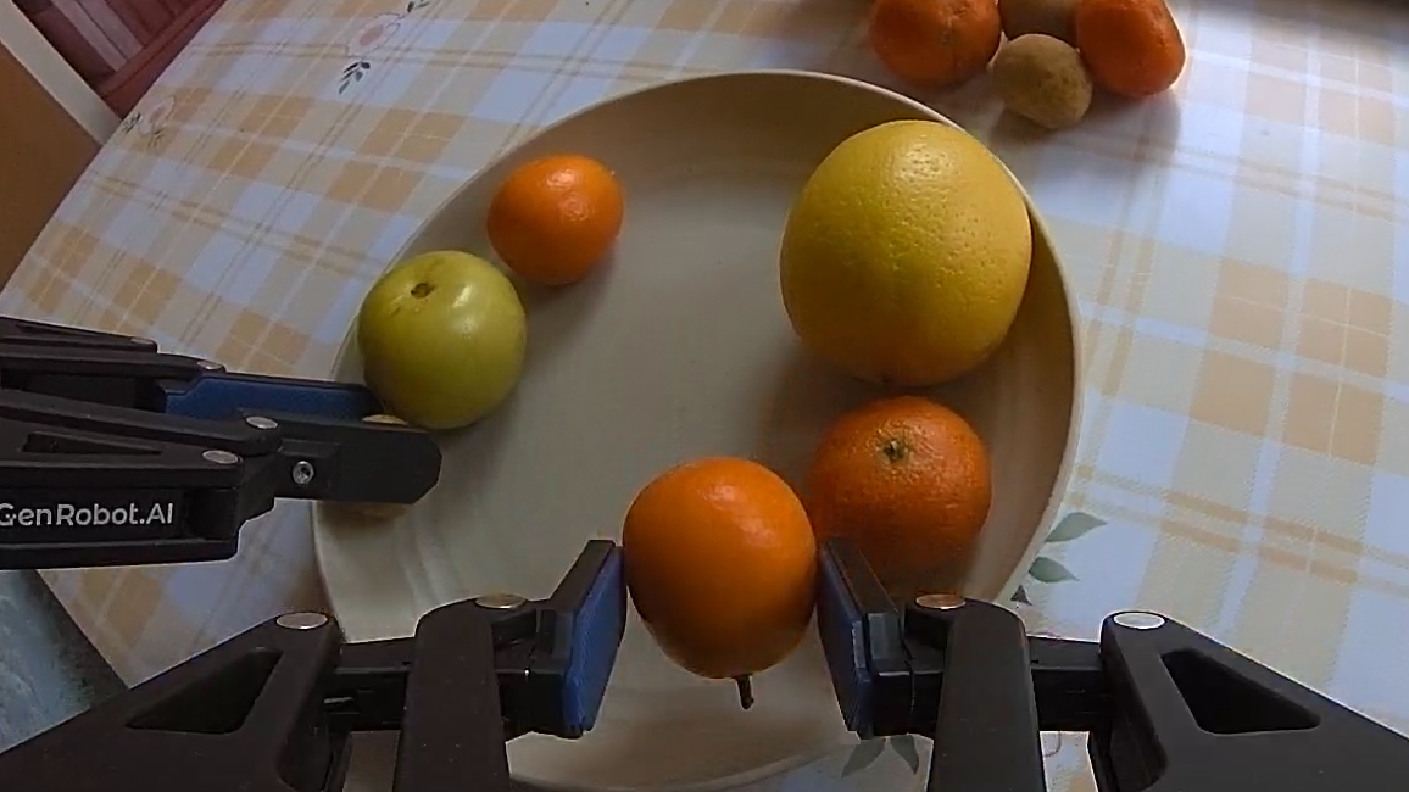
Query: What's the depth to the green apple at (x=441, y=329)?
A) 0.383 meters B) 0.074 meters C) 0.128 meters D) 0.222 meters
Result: D
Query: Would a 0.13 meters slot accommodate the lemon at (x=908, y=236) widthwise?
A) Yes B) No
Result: A
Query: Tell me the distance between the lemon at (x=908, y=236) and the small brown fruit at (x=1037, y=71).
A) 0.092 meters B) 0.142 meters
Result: A
